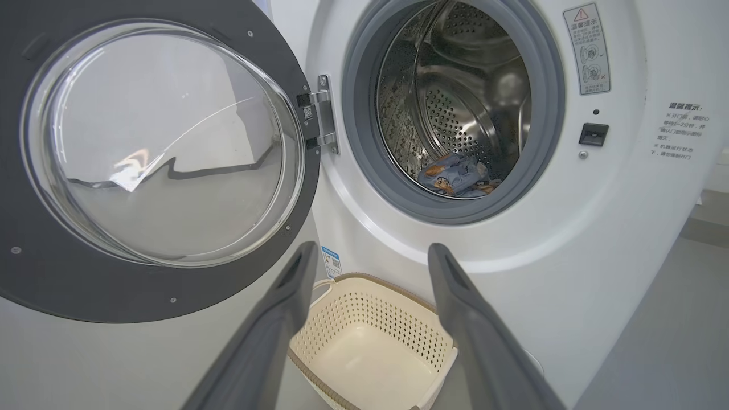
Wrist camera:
Query: Tell me how far into the scene the surface at (357,361) sits, measured from the camera. In mm, please. Use a full sentence.
Result: From the viewpoint of this photo, the surface at (357,361) is 555mm away.
Query: Say how far the drum at (445,114) is from the surface at (490,224). In mm, please. Use a full sentence.
Result: The distance from the drum at (445,114) to the surface at (490,224) is 388mm.
Query: Depth difference? the drum at (445,114) vs. the surface at (604,175). In mm, please. Use a full sentence.
Result: In this image, the drum at (445,114) is behind the surface at (604,175) by roughly 408mm.
Query: How far off is the surface at (357,361) from the surface at (530,216) (mm)? Use a full sentence.
Result: The straight-line distance between the surface at (530,216) and the surface at (357,361) is 429mm.
